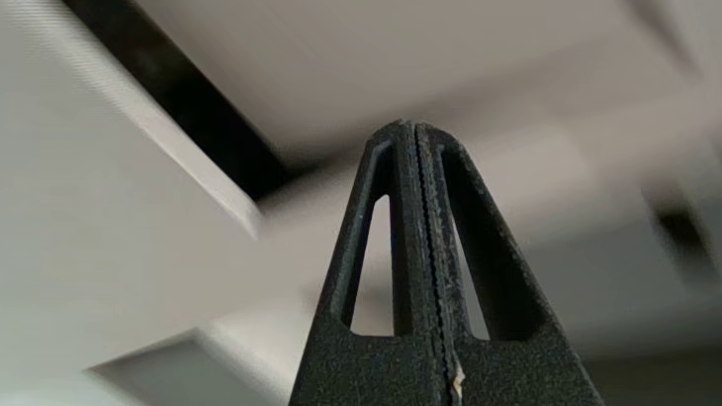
Along the camera's viewing axis, point (247, 290) is 0.350 m out.
Point (623, 267) has a depth from the camera of 0.452 m.
The nearer to the camera, of point (267, 235) and point (285, 16), is point (285, 16).
Point (317, 226) is at a depth of 0.298 m.
The range from the camera to point (137, 147) is 0.282 m.
In camera coordinates, point (116, 165) has a depth of 0.292 m.
The vector from point (317, 226) to point (116, 165) has a length of 0.097 m.
